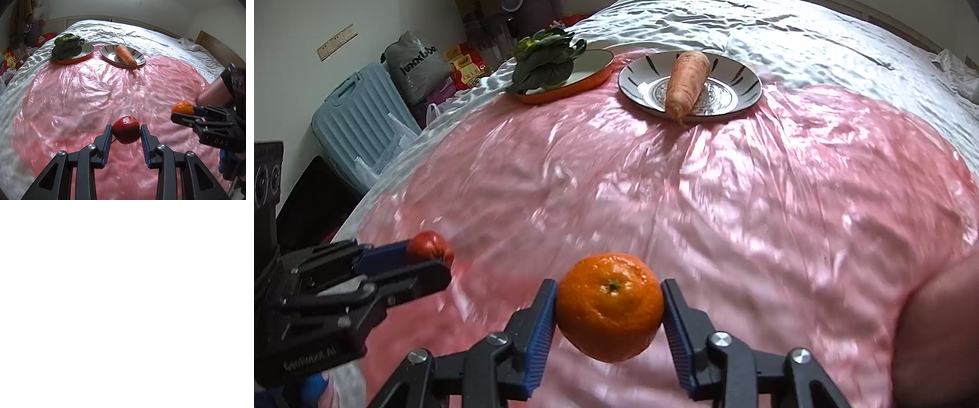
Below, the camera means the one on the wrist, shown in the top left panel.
Input: If you stretched a string from the surface at (179, 134) straight to the carrot at (126, 57), how long would it be? Report lengths in centimetres. Format: JSON
Output: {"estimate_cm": 29.4}
Input: Quick sanity check: the carrot at (126, 57) more than 16 cm out from the camera? Format: JSON
Output: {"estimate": true}
Input: Does the camera see the mandarin at (183, 107) at a greater distance than the orange dish at (87, 54)? Format: JSON
Output: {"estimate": false}
Input: Which one is deeper in the image, the pink plastic sheet at (92, 92) or the red apple at (126, 129)? Format: JSON
Output: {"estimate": "pink plastic sheet"}
Input: Depth to the surface at (179, 134), please. Report lengths in centimetres. Format: JSON
Output: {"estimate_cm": 20.2}
Input: How far away from the viewer does the surface at (81, 66) sit? Report lengths in centimetres. Format: JSON
Output: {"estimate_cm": 27.6}
Input: Tell me the distance from the viewpoint to the surface at (80, 49). Report lengths in centimetres. Format: JSON
Output: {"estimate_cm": 32.5}
